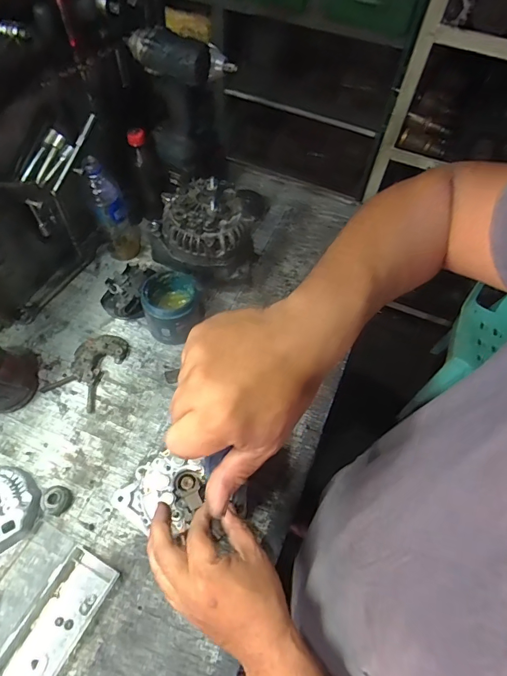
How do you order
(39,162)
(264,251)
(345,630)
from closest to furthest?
(345,630) → (39,162) → (264,251)

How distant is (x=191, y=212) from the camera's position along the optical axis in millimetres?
674

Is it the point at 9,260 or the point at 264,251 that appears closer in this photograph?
the point at 9,260

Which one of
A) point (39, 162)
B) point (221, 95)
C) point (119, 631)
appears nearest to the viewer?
point (119, 631)

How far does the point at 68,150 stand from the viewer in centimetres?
60.8

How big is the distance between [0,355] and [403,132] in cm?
127.2

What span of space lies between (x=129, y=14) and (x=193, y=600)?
0.851 metres

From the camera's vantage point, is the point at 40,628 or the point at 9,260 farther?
the point at 9,260

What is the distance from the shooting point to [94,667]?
49.4 centimetres

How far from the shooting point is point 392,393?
6.196ft

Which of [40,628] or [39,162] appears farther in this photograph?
[39,162]

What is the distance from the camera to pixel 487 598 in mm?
236

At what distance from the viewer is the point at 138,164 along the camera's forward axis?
79.8 cm

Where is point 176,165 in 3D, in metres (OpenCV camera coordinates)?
(-0.152, -0.343, 0.808)

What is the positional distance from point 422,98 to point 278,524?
4.191ft

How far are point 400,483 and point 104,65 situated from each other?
75.5cm

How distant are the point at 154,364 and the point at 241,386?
491 millimetres

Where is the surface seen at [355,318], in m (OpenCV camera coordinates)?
(0.075, -0.014, 0.302)

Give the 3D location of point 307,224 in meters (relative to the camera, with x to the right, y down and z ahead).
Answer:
(0.123, -0.261, 0.931)

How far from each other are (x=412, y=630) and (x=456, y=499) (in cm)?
9.2

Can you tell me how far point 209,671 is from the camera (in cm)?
49.7

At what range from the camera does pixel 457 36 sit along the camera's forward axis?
103.0cm

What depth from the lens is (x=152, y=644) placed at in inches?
20.01
